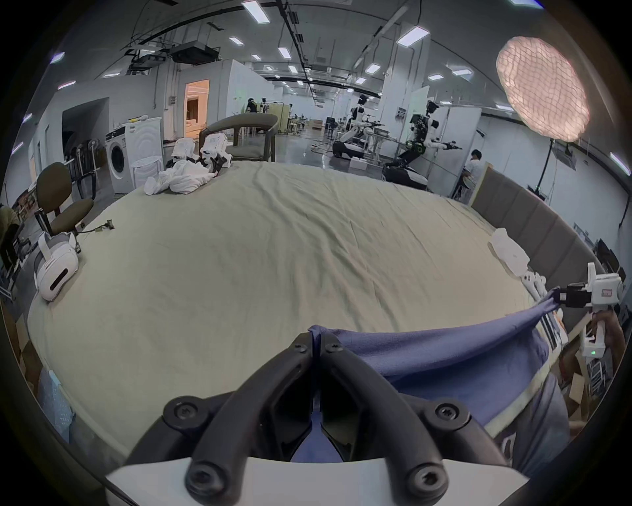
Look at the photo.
Between pixel <254, 331> and pixel <240, 220>, which is at greater depth? pixel <240, 220>
Determine the distance from pixel <254, 331> to pixel <178, 135>. (in cm) 802.0cm
What's the z-distance of pixel <178, 135> from the camera? (in cm) 469.9cm
what is distance of pixel <284, 330> to the camera
(in cm) 24.1cm
